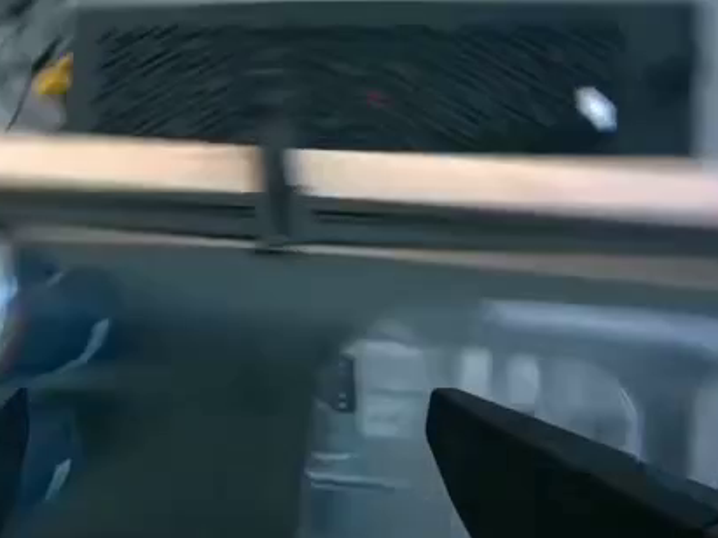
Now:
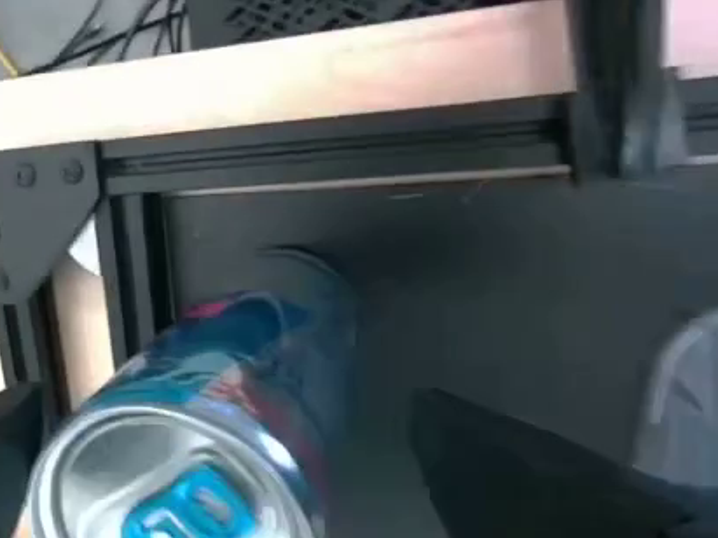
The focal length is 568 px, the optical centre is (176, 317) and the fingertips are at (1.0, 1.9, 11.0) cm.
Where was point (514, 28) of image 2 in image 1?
[240, 157]
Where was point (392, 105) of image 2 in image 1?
[157, 188]
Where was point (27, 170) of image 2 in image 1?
out of view
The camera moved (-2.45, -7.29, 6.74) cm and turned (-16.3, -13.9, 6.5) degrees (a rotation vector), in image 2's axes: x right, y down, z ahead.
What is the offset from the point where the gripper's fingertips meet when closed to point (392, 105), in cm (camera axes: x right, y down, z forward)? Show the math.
Same point in image 1: (157, 188)
Lens distortion: small
Corrected for the turn = (157, 188) rotated by (16.3, 13.9, -6.5) degrees = (276, -9)
Shift in x = 276 - 392 = -116 px
Pixels from centre = 276 - 176 = 100 px
Depth = (focal length · move right - pixels from centre · move ahead) / shift = (568 · (-2.45) - 100 · 6.74) / (-116) = (-1391.6 - 674) / (-116) = -2065.6 / (-116) = 17.8 cm
Right of the camera = (x - centre x) · depth / focal length = (392 - 176) · 17.8 / 568 = 6.8 cm
Down from the camera = (y - centre y) · depth / focal length = (105 - 317) · 17.8 / 568 = -6.6 cm
Offset = (right, down, depth) - fingertips = (6.8, -6.6, 17.8) - (1.0, 1.9, 11.0) = (5.8, -8.5, 6.8) cm
Would the fingertips close on that exact spot? no
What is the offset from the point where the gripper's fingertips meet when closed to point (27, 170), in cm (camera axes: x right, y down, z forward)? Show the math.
Same point in image 1: out of view, so can't triangulate
Depth by eye ≈ 21.4 cm
Right of the camera = (x - centre x) · depth / focal length = (27 - 176) · 21.4 / 568 = -5.6 cm
Down from the camera = (y - centre y) · depth / focal length = (170 - 317) · 21.4 / 568 = -5.5 cm
Offset = (right, down, depth) - fingertips = (-5.6, -5.5, 21.4) - (1.0, 1.9, 11.0) = (-6.6, -7.4, 10.4) cm
Would the fingertips close on that exact spot? no
